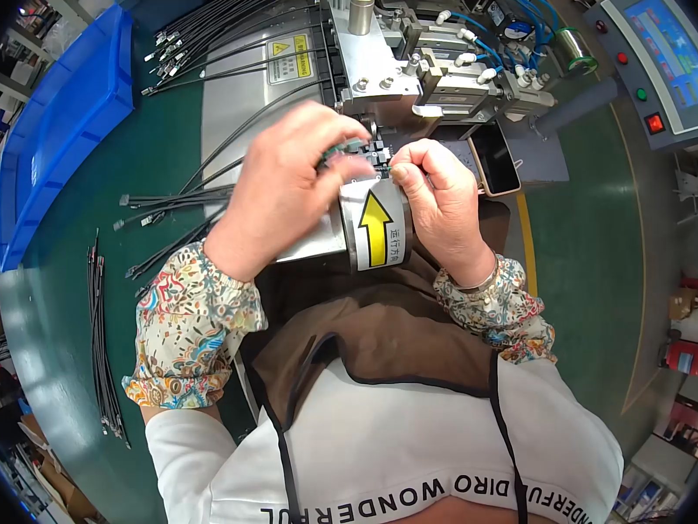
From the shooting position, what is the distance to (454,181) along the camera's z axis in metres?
0.183

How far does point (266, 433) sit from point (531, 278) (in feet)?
4.704

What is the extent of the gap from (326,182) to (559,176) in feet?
1.737

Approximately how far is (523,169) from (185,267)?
0.541 meters

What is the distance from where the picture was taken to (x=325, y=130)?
0.505 ft

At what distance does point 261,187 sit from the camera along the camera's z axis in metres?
0.156

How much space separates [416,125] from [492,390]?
261 millimetres

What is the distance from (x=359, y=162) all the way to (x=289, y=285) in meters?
0.399

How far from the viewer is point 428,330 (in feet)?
0.832

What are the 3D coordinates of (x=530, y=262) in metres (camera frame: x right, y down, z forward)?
(0.935, 0.009, 1.160)

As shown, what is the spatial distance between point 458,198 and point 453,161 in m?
0.029

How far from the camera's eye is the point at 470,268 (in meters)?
0.220

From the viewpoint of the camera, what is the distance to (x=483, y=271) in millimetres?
225

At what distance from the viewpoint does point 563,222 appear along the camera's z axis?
3.662ft

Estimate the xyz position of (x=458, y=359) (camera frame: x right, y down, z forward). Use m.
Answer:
(0.094, 0.085, 0.208)

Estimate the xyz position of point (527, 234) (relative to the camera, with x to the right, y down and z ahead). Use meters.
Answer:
(0.910, -0.137, 1.149)

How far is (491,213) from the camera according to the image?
1.776 ft

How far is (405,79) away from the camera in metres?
0.214
